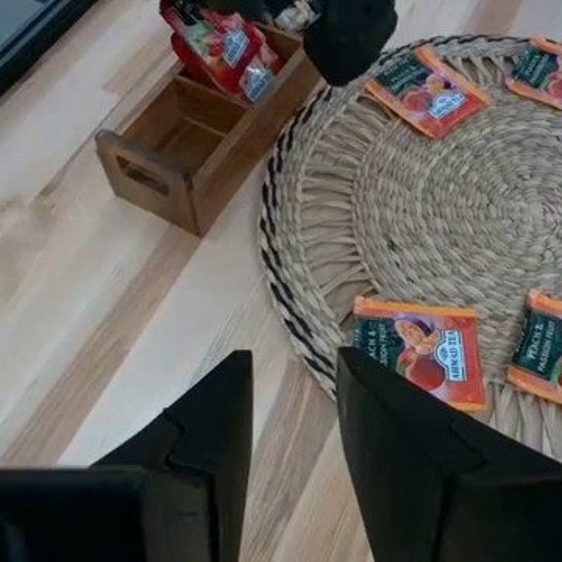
| fingertip-to-red tea sachet at (426, 92) distance (centimeters) | 35.5 |
